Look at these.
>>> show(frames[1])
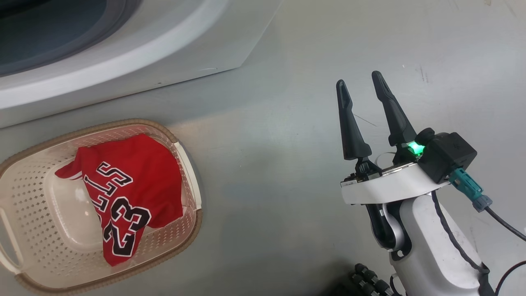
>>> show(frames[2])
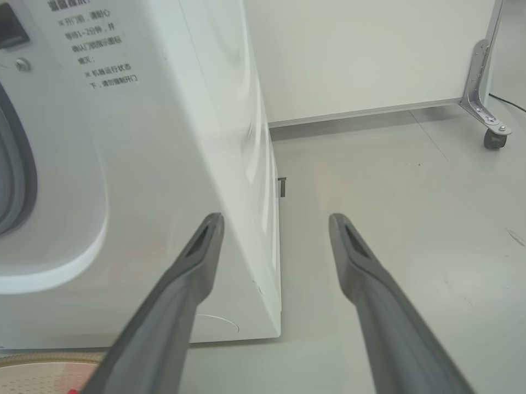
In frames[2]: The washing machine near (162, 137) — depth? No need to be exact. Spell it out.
Seventeen centimetres.
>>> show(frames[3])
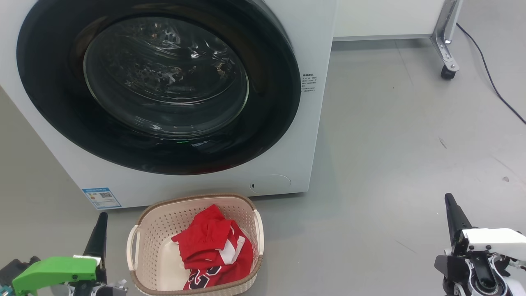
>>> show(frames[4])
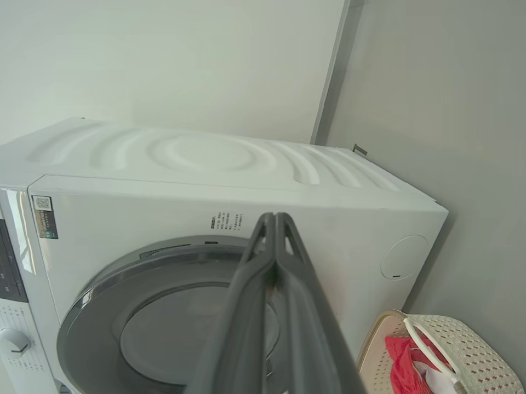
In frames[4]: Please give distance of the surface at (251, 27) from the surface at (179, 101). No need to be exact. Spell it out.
Twenty-seven centimetres.
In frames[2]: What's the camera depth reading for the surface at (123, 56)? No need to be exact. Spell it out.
Fourteen centimetres.
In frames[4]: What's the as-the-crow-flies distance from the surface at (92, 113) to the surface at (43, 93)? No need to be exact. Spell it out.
Twelve centimetres.
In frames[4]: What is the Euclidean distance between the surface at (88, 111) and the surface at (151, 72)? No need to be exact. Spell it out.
Nineteen centimetres.
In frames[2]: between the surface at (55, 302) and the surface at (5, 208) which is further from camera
The surface at (55, 302).
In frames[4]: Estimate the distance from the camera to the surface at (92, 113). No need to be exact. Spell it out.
Sixty-nine centimetres.
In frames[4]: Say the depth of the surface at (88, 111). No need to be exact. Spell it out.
Sixty-nine centimetres.
